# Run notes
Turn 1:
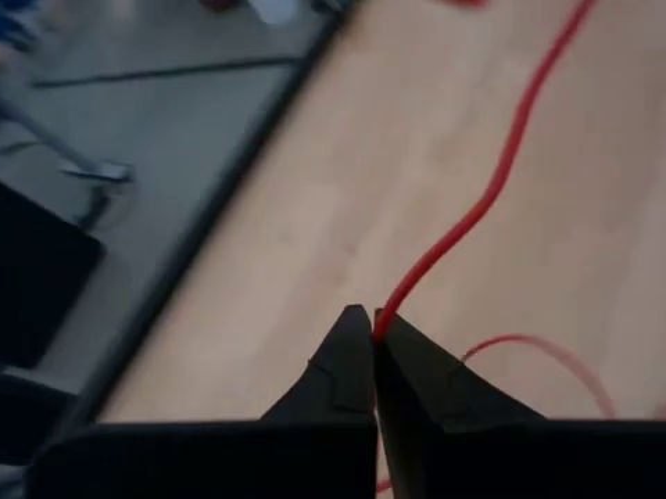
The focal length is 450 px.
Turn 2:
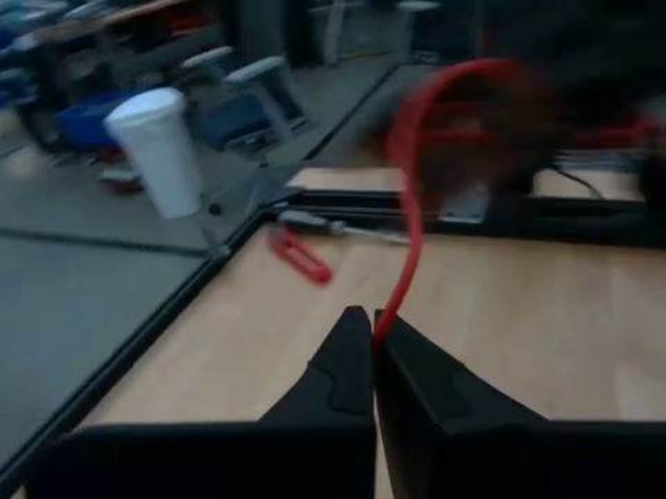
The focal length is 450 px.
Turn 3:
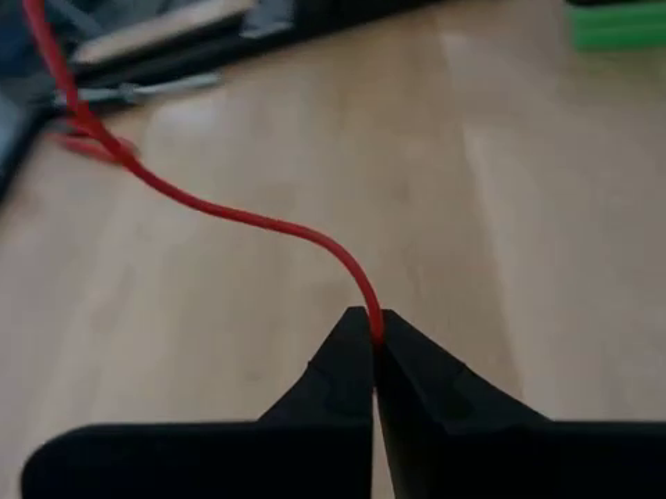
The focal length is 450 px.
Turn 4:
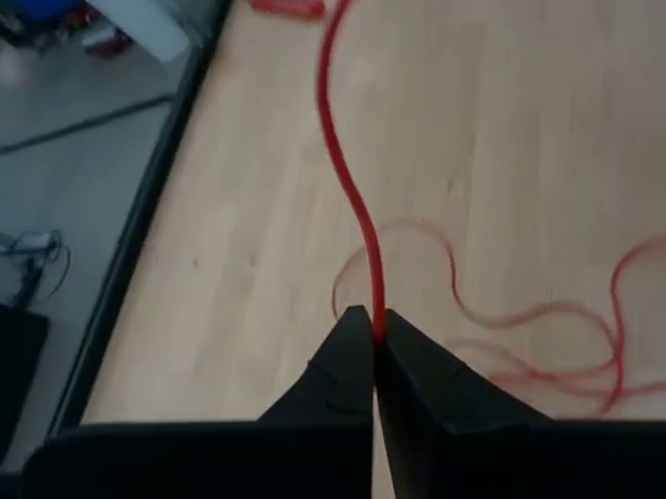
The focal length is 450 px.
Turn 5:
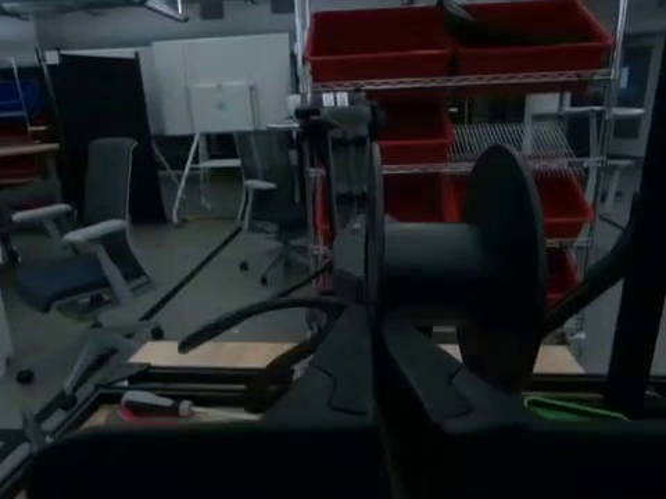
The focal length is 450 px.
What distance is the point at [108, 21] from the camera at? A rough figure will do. It's about 199 inches away.
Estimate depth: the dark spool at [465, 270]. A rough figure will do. That's 5 inches.
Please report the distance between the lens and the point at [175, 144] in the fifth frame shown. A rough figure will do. Roughly 205 inches from the viewpoint.
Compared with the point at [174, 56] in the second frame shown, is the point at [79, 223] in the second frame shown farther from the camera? no
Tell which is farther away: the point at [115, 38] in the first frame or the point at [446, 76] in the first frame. The point at [115, 38] in the first frame, it's more distant.
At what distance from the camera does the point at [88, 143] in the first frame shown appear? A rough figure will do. The camera is 110 inches from the point at [88, 143] in the first frame shown.
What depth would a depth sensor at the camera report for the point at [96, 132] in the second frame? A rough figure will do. About 114 inches.
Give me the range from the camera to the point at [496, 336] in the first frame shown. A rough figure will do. About 11 inches.
